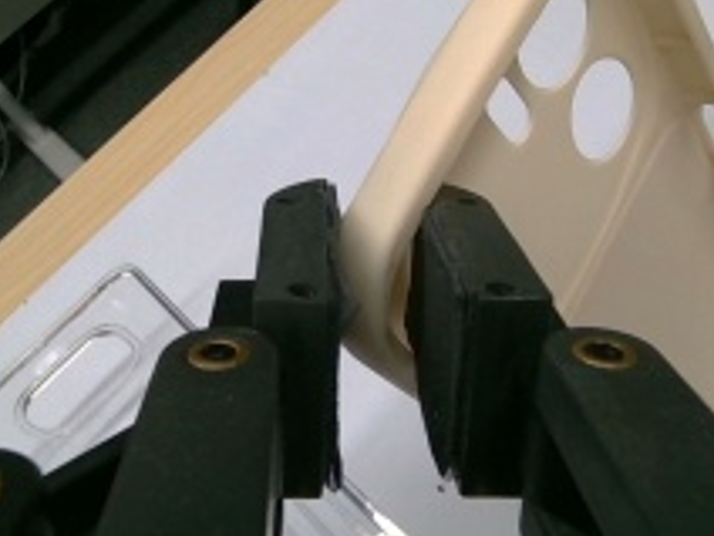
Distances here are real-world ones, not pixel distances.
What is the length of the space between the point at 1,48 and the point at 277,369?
1.93 meters

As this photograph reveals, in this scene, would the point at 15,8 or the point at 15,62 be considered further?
the point at 15,62

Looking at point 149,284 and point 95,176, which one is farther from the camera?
point 95,176

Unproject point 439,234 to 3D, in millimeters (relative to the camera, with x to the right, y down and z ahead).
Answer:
(10, -4, 93)

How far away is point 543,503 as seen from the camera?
79 mm

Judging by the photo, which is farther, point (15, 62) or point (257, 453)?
point (15, 62)

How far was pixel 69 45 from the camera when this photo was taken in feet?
6.32

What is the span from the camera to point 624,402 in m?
0.07

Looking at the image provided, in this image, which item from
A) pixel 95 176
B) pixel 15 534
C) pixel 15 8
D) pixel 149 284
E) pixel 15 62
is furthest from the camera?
pixel 15 62

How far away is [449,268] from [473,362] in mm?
11

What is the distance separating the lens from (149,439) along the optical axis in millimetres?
63

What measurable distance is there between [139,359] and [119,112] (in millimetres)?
1430

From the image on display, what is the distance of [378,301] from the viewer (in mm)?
99

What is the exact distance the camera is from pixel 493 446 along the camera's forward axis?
0.280ft

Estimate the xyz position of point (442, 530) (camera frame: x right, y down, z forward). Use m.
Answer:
(0.030, 0.093, 0.262)

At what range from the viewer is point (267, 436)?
6.5 cm

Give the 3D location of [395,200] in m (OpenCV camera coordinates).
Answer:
(0.005, -0.009, 0.099)

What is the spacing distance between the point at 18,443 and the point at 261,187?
0.583ft

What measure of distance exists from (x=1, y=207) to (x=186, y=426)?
1.73 meters

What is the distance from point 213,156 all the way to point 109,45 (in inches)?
63.42

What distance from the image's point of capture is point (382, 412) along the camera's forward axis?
296 millimetres

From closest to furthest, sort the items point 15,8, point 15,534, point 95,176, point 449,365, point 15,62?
1. point 15,534
2. point 449,365
3. point 95,176
4. point 15,8
5. point 15,62

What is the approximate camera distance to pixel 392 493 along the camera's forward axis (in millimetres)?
276
